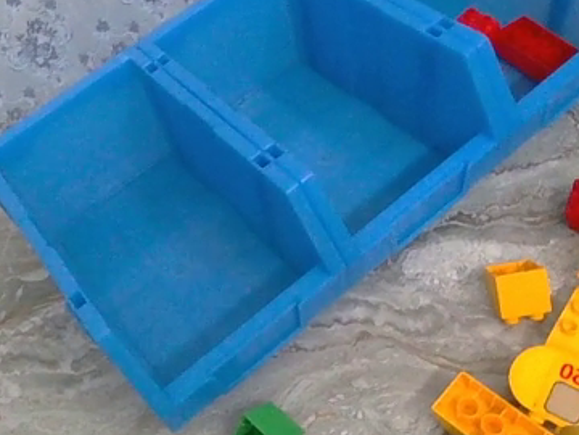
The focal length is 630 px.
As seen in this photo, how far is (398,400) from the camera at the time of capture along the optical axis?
0.416m

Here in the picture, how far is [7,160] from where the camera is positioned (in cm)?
45.7

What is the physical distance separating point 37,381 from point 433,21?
0.388m

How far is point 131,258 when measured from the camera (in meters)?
0.507

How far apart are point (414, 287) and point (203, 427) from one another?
17.7 cm

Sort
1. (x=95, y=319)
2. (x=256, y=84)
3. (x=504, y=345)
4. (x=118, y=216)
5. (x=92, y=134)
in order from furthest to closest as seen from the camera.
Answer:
(x=256, y=84)
(x=118, y=216)
(x=92, y=134)
(x=504, y=345)
(x=95, y=319)

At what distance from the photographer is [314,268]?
1.368ft

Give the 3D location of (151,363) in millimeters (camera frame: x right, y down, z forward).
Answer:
(-101, 107, 453)

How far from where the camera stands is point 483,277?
457 mm

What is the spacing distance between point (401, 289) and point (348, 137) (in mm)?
147

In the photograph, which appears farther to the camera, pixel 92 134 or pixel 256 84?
pixel 256 84

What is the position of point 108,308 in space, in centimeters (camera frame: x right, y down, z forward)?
(-14.2, 7.1, 48.2)

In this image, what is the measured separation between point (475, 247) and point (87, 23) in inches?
15.02

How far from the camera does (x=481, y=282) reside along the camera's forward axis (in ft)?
1.495

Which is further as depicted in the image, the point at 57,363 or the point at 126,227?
the point at 126,227

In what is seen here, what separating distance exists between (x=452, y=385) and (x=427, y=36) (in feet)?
0.754

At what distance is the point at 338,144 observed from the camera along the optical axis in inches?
21.30

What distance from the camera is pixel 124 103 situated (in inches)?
19.66

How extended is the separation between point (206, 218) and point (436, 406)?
23.1 centimetres

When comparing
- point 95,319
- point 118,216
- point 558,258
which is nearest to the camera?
point 95,319

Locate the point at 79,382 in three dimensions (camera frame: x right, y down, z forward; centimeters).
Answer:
(-15.7, 12.3, 45.5)

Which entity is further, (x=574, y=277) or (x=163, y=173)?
(x=163, y=173)

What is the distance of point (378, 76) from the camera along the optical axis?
0.517 meters
